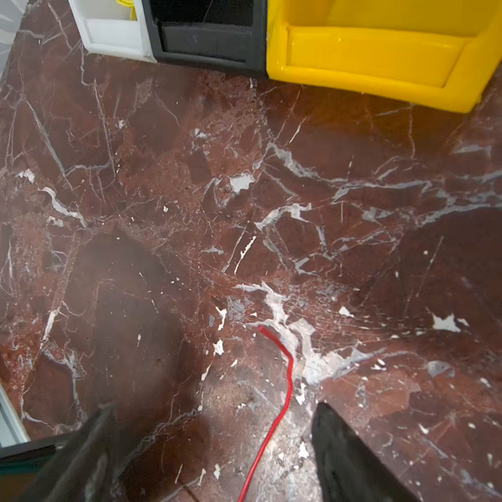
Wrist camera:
the yellow bin at (420, 51) L-R distance from jaws: 10.8cm right
left-right and up-down from the gripper's centerline to the black bin at (208, 34): 0.2cm right / 13.0cm up
fingertip plane to the yellow bin at (420, 51): 10.7cm
